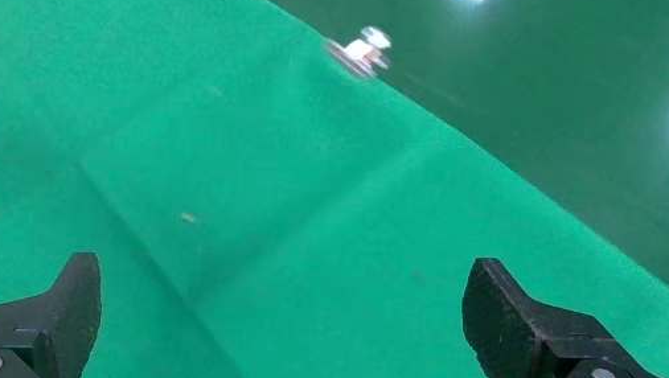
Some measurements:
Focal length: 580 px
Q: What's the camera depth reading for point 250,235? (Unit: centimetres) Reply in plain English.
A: Around 58.8 cm.
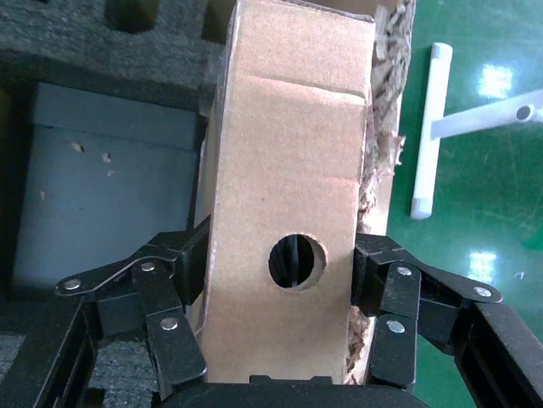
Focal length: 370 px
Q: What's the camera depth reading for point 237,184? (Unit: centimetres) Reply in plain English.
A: Around 12.3 cm.
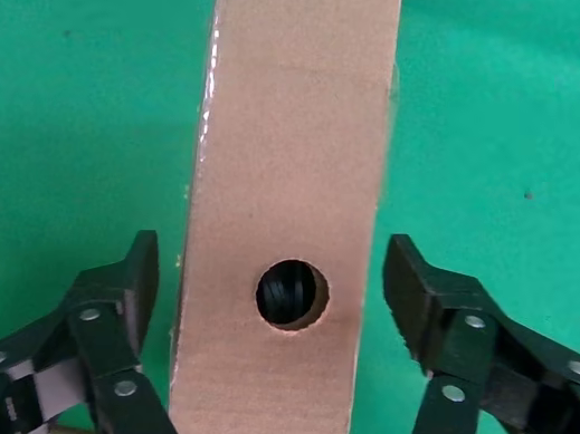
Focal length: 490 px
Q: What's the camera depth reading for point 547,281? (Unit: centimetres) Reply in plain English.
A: Around 41.6 cm.
